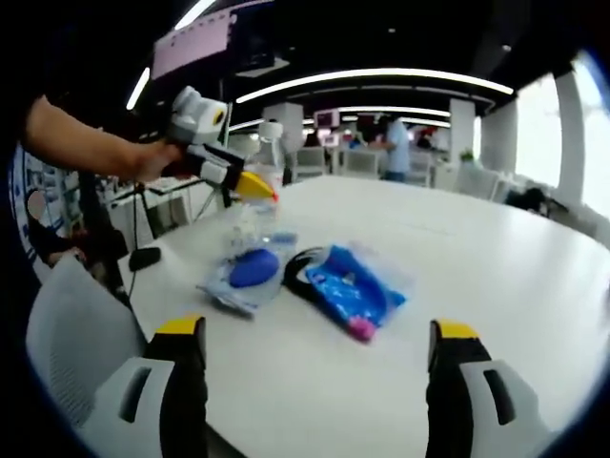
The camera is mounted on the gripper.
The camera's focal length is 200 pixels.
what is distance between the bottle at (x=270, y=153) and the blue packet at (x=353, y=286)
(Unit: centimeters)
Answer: 20.8 centimeters
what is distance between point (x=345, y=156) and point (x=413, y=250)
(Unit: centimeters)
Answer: 250.1 centimeters
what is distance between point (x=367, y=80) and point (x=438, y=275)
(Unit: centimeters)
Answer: 547.5 centimeters
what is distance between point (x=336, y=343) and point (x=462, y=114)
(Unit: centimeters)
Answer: 609.4 centimeters
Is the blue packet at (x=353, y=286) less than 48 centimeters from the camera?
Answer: Yes
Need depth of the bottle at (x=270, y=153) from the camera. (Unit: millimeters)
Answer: 245 millimeters
